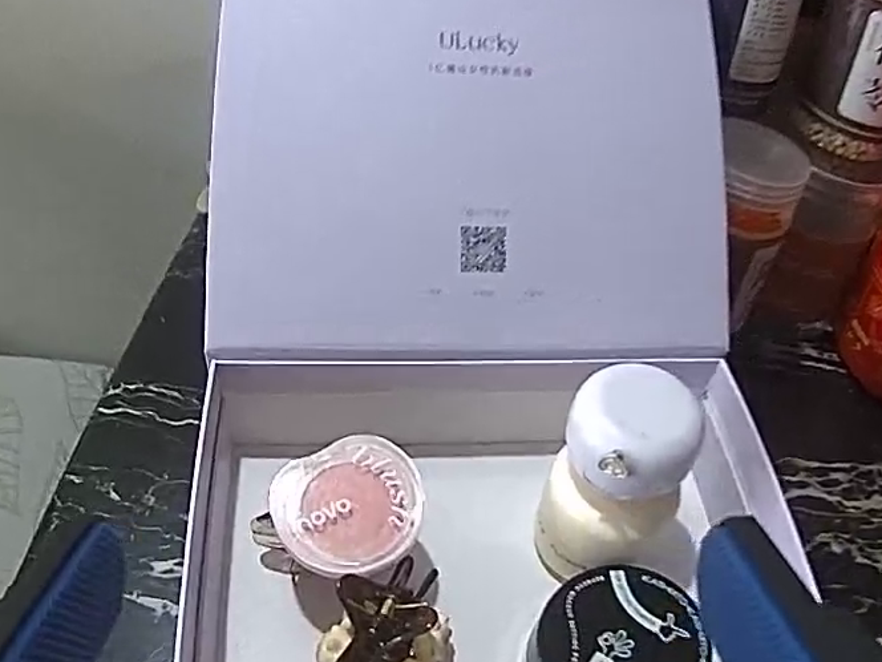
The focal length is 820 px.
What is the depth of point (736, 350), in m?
0.433
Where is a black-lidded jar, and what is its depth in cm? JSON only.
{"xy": [620, 658], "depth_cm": 26.3}
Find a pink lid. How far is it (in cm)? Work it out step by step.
Location: (347, 508)
Endpoints: (281, 541), (420, 478)
Size in the image = √((420 − 281)² + (541 − 478)²) = 153 px
Actual size ≈ 5.6 cm
Distance from the camera = focal length × actual size ÷ size in the image = 820 × 5.6 ÷ 153 = 30.0 cm
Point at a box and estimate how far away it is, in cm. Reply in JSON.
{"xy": [465, 118], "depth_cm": 34.0}
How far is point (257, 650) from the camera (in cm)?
28.9
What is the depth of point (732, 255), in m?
0.372
